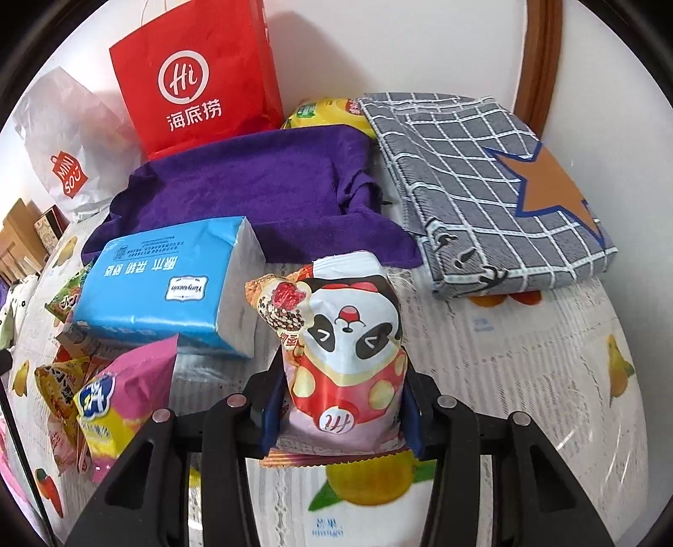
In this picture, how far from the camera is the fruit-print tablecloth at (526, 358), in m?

0.15 meters

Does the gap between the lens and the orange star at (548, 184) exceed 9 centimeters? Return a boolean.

true

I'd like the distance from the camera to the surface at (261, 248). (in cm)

20 centimeters

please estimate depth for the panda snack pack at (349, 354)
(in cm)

8 centimeters

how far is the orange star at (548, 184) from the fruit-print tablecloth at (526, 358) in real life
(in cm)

23 centimeters

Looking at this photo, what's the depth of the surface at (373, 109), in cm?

26 centimeters

